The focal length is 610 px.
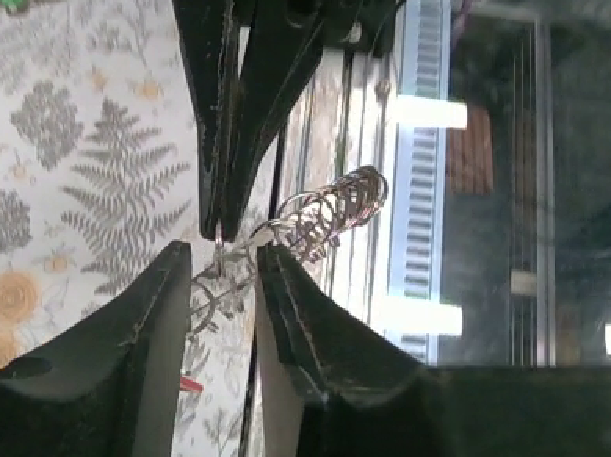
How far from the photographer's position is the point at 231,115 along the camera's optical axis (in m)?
0.176

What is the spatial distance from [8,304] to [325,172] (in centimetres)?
25.9

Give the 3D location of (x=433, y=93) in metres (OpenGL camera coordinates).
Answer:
(0.105, 0.113, -0.514)

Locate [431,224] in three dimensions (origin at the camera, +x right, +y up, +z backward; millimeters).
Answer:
(96, 4, -489)

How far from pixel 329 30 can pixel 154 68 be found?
1.019 feet

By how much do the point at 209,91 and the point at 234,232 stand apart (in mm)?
49

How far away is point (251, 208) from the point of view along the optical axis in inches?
18.53

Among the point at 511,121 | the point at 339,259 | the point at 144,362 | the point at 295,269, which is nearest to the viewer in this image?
the point at 144,362

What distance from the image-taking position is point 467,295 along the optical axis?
0.481 m

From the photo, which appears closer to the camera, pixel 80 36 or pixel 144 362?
pixel 144 362

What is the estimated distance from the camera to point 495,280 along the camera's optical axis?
48.7 cm

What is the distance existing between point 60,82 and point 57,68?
0.044 ft

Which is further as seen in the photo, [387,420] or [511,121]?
[511,121]

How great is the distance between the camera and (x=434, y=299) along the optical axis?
0.476m

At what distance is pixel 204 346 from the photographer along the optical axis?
17.44 inches

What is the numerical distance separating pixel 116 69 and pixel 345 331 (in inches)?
17.46

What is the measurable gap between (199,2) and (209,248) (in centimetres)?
31.8

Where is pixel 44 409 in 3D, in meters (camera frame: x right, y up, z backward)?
(-0.018, -0.013, -0.042)

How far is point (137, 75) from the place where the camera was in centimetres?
48.0

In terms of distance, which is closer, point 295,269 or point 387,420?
point 387,420

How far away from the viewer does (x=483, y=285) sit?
0.484m

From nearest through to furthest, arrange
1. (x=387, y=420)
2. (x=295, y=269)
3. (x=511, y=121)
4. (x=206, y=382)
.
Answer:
(x=387, y=420) < (x=295, y=269) < (x=206, y=382) < (x=511, y=121)

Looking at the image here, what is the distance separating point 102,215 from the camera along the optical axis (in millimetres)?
452
